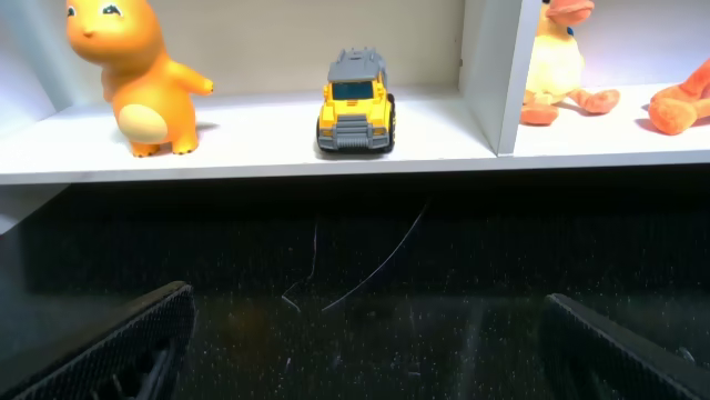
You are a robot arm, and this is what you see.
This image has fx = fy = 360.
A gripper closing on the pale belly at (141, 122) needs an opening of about 4.1 cm.
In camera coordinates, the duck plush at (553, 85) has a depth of 32.0 cm.
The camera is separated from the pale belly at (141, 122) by 30.5 cm.
